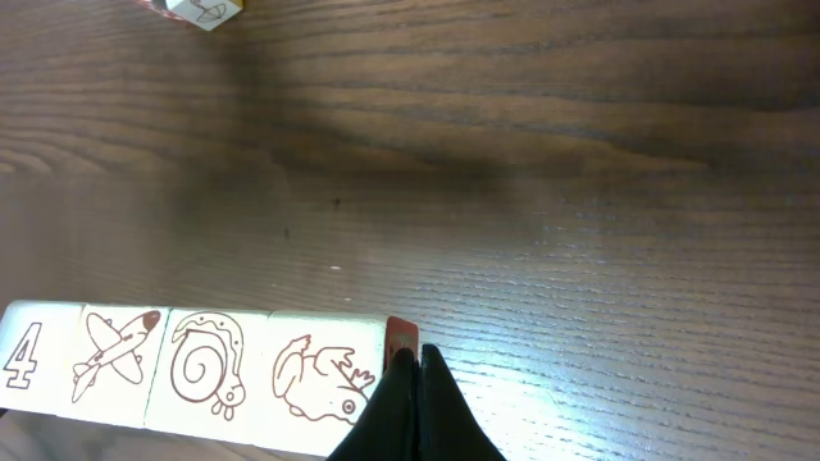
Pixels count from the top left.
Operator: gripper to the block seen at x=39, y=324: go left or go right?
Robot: Going by the photo, left.
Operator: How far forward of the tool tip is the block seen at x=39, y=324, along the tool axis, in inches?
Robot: It's 0.7 in.
